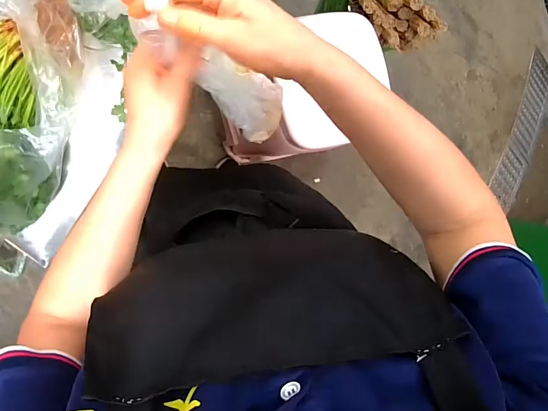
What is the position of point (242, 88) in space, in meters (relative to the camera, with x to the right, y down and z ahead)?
(-0.033, -0.131, 0.431)

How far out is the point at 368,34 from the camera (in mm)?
890

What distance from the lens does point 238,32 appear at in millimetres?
237

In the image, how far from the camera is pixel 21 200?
1.489 feet

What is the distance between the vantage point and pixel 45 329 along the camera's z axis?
0.913ft

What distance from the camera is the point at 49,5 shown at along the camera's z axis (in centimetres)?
44.0

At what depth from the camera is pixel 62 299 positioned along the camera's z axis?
29.5 cm

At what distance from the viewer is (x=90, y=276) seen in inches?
12.04

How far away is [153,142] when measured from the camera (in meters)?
0.32

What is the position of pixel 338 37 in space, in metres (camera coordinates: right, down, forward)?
(0.172, -0.387, 0.875)

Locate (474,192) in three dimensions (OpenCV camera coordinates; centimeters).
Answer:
(16.7, -0.5, 29.2)

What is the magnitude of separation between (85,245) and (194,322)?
0.477 ft

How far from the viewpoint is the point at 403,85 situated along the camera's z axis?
173.3cm
